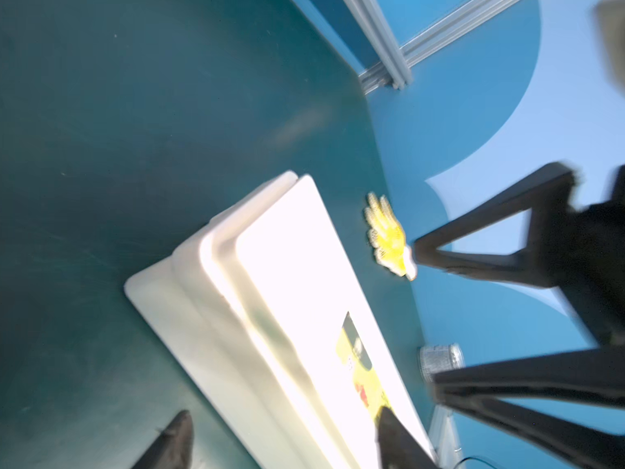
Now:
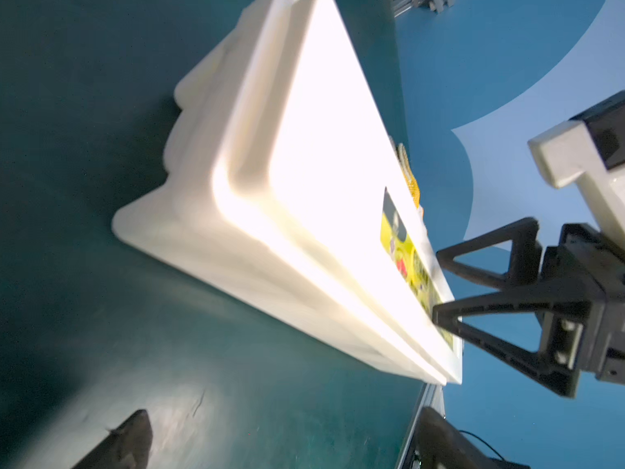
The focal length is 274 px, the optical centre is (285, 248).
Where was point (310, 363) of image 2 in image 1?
hidden
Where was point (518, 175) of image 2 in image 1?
hidden
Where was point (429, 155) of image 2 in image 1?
[408, 202]
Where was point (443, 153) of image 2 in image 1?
[421, 200]
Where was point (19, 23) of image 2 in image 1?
[126, 178]
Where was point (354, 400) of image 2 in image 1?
hidden
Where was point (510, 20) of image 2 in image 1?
[459, 93]
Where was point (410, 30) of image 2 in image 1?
[380, 103]
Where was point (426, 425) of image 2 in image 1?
on the gripper
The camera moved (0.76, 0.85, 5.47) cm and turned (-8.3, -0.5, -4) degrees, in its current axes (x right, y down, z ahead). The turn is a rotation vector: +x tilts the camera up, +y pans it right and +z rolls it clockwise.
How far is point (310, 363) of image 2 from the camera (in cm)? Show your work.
In image 1: hidden, so can't triangulate
Depth: about 22.6 cm
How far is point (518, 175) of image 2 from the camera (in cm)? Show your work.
In image 1: hidden, so can't triangulate
Depth: about 50.9 cm
